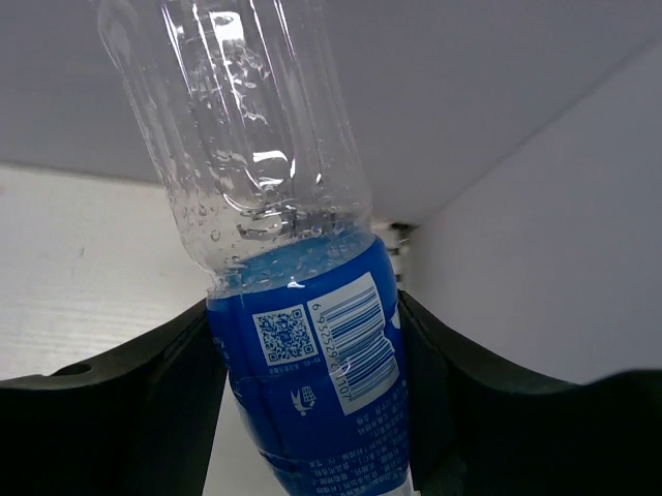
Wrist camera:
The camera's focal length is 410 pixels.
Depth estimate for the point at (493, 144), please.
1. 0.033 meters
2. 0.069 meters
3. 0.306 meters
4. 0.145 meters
3. 0.306 meters
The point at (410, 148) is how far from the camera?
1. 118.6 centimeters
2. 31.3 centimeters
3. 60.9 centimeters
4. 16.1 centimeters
2. 31.3 centimeters
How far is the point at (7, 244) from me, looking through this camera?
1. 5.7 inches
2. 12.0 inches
2. 12.0 inches
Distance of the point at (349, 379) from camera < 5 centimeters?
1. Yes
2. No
2. No
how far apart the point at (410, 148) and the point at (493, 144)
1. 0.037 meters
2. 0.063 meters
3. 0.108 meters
2. 0.063 meters
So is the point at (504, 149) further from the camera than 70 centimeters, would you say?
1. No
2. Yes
1. No
